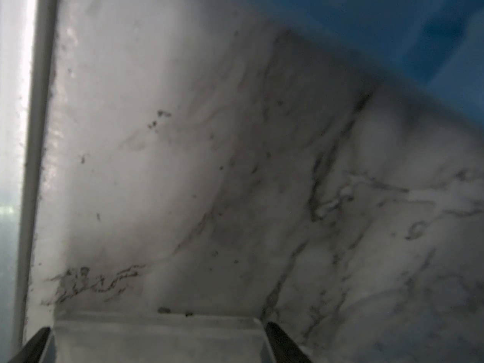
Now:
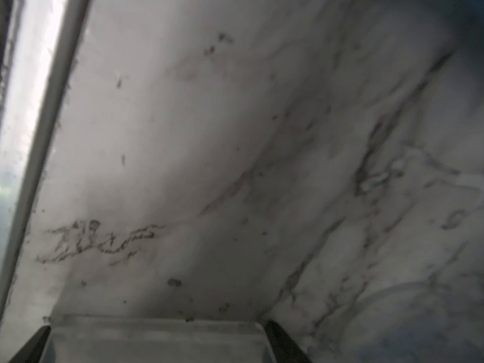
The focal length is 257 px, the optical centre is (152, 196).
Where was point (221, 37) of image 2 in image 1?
[160, 113]
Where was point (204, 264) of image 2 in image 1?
[187, 293]
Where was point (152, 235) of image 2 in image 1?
[135, 273]
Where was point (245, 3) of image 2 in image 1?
[174, 85]
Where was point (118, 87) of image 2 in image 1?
[83, 162]
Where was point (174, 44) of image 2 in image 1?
[122, 124]
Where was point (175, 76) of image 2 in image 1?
[128, 148]
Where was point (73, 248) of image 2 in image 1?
[70, 291]
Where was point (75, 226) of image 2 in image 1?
[68, 273]
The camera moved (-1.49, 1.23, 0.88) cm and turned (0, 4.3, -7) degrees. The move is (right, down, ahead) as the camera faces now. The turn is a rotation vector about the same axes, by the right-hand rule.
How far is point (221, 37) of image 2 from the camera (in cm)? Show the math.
Match in image 1: (160, 113)
Lens distortion: small, but non-square pixels can throw off triangulation
Estimated depth ~ 5.4 cm
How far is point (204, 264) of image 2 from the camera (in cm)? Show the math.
Match in image 1: (187, 293)
Lens distortion: small, but non-square pixels can throw off triangulation
Estimated depth ~ 8.2 cm
